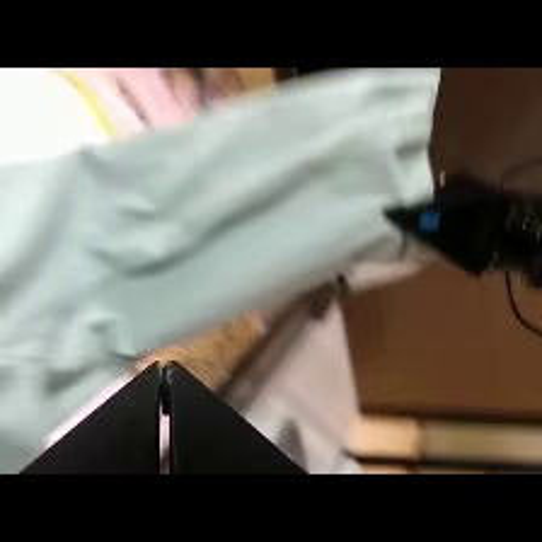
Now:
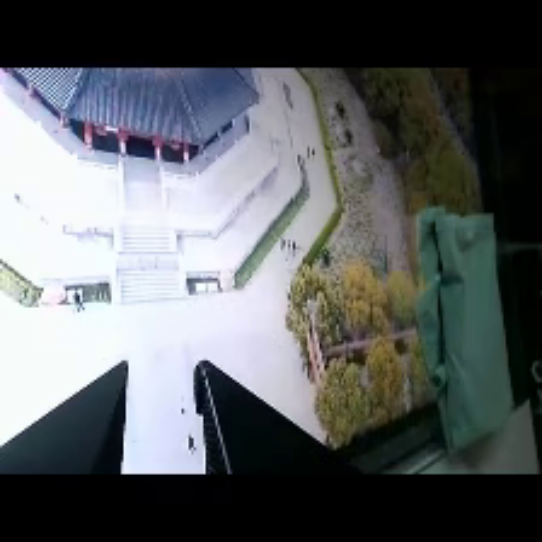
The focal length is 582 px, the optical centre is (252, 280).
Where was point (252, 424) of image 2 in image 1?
on the gripper
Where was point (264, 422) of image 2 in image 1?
on the gripper
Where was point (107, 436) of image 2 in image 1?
on the gripper
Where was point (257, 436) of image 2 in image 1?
on the gripper
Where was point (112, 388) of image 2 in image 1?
on the gripper
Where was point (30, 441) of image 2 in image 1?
on the gripper
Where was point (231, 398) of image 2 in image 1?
on the gripper
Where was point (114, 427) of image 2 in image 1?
on the gripper
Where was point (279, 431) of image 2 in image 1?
on the gripper
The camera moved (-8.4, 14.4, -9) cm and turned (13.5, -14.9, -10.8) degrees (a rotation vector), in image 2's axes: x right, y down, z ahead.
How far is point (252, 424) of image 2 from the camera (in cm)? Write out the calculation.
In image 1: it moves with the camera, so can't triangulate
Depth by eye: about 11.9 cm
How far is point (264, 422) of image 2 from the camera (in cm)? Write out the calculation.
In image 1: it moves with the camera, so can't triangulate
Depth by eye: about 12.0 cm
